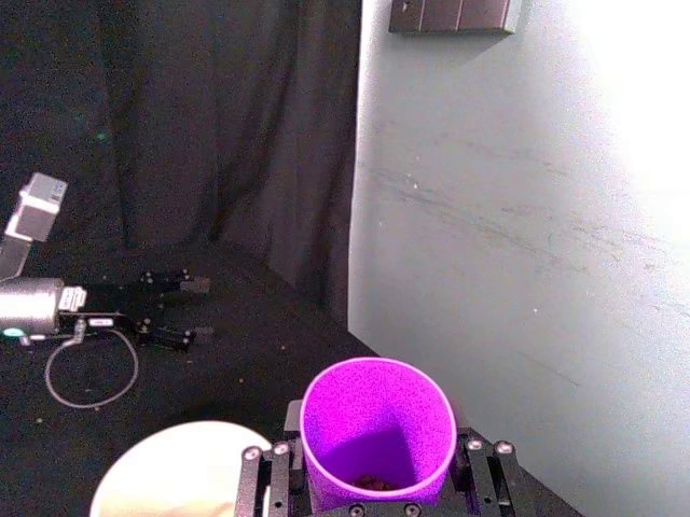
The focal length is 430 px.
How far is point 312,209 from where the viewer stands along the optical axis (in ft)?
3.377

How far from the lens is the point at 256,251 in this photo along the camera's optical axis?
1043mm

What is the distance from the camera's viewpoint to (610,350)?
652mm

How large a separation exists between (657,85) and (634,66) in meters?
0.042

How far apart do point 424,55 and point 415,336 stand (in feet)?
1.988

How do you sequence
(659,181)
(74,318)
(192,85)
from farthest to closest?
1. (192,85)
2. (659,181)
3. (74,318)

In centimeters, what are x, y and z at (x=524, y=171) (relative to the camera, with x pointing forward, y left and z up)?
(71.6, -30.5, 14.8)

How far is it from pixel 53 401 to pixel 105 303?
0.436 feet

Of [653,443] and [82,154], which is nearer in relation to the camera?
[653,443]

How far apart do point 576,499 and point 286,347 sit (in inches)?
23.17

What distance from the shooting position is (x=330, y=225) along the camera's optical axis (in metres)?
0.994

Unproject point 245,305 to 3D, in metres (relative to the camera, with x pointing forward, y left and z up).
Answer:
(0.720, 0.168, -0.078)

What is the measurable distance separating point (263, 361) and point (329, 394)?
451 millimetres

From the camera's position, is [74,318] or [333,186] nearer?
[74,318]

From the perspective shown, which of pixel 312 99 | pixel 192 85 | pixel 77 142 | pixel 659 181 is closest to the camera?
pixel 659 181

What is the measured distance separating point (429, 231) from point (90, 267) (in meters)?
0.666

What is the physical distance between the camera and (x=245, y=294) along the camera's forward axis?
29.63 inches

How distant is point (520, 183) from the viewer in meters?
0.724

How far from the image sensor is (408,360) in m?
1.028

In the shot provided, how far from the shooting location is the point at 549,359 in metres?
0.734

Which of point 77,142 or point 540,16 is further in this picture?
point 77,142

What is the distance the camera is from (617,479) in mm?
679

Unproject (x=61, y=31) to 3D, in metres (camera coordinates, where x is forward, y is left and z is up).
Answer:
(0.679, 0.456, 0.368)
